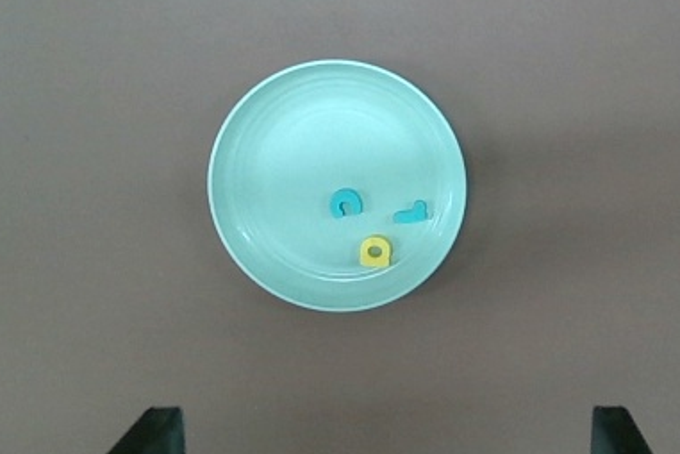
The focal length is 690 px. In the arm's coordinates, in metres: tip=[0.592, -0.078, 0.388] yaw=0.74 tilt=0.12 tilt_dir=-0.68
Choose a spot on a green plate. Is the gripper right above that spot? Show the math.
Green plate: pixel (277, 170)
Going straight down, the gripper lands at: (411, 137)
Offset right in the picture ≈ -0.106 m
Offset up in the picture ≈ -0.025 m
Picture right, in the arm's axes = (cos(yaw), sin(yaw)) = (cos(0.74), sin(0.74)) = (0.738, 0.674)
Picture up, in the arm's axes = (-sin(yaw), cos(yaw)) = (-0.674, 0.738)
Move = offset right · picture right + offset up · picture up = -0.106 · (0.738, 0.674) + (-0.025) · (-0.674, 0.738) = (-0.061, -0.090) m
New position = tip + move = (0.592, -0.078) + (-0.061, -0.090) = (0.531, -0.168) m
Length of the move = √((-0.061)² + (-0.090)²) = 0.109 m
Lined up (within 0.02 m)? 0.109 ≥ 0.02, so no
